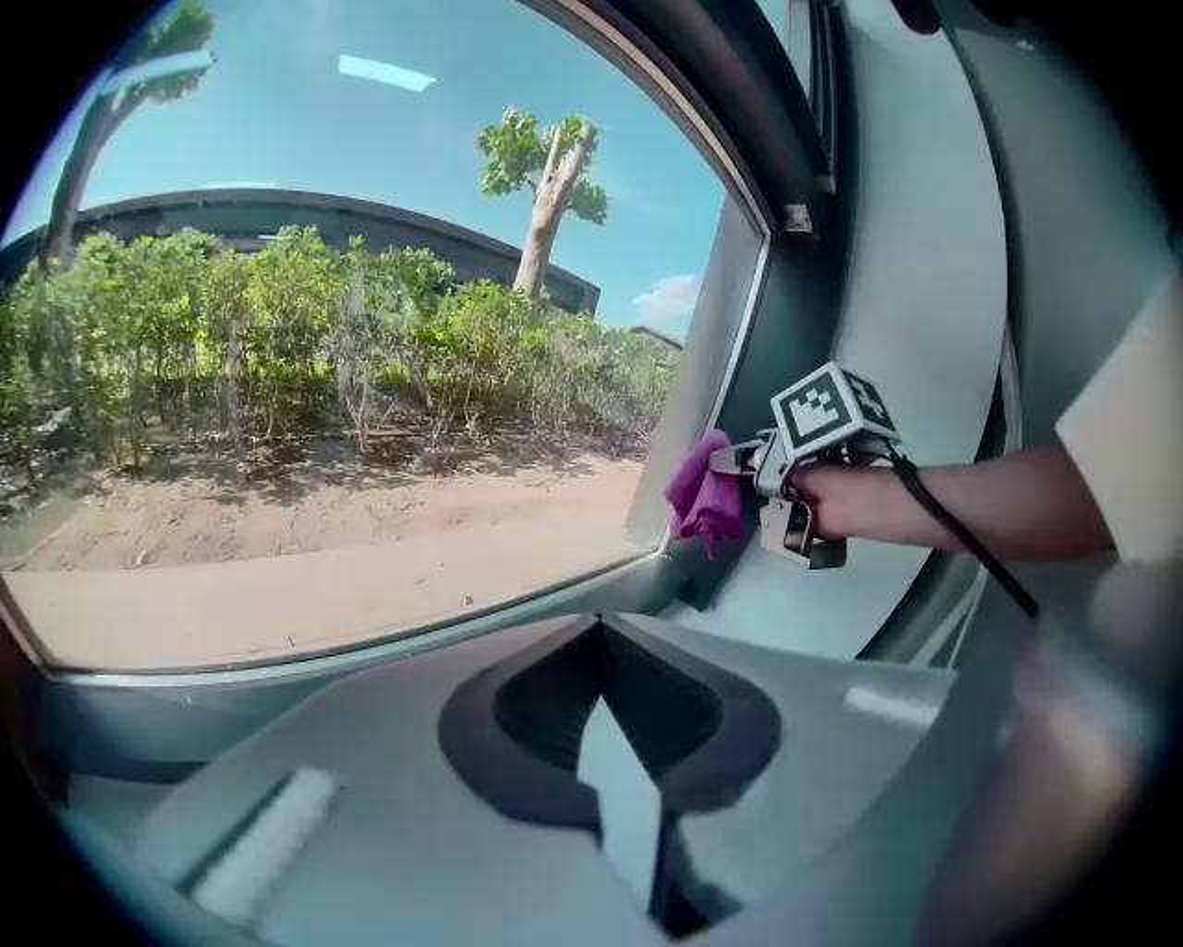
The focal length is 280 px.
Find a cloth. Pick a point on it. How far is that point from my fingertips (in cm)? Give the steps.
Where the fingertips would meet: pixel (610, 602), depth ≈ 11.0 cm
Cloth: pixel (705, 498), depth ≈ 32.2 cm
Ahead = object depth − fingertip depth = 32.2 − 11.0 = 21.2 cm
Right of the fingertips ≈ 13.0 cm
Down from the fingertips ≈ -2.5 cm
Straight-line distance = √(ahead² + right² + down²) = √(21.2² + 13.0² + (-2.5)²) = 25.0 cm
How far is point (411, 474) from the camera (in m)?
0.878
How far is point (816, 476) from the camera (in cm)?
19.9
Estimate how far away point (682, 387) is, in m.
0.509
